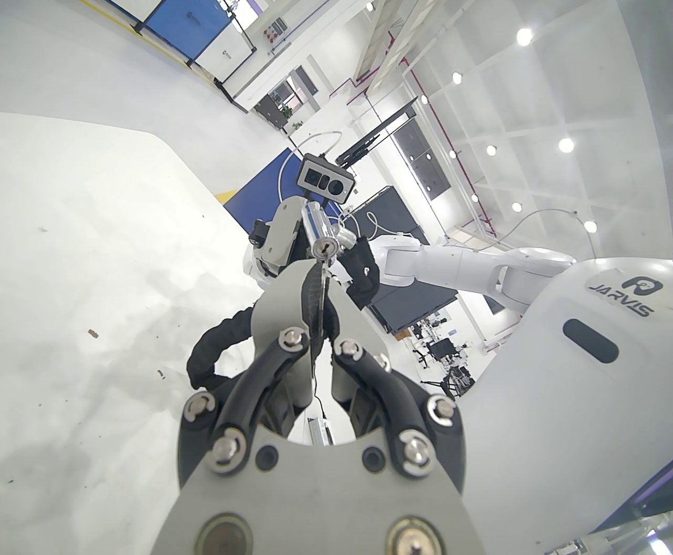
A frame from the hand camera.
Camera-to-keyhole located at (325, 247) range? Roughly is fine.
About 0.15 m
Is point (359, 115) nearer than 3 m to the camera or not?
No
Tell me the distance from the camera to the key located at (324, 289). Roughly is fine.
About 0.12 m
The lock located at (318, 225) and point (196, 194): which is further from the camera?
Point (196, 194)
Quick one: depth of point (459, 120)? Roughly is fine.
About 5.40 m
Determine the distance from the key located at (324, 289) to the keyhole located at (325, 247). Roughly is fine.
About 0.04 m
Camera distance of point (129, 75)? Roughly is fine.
About 2.07 m
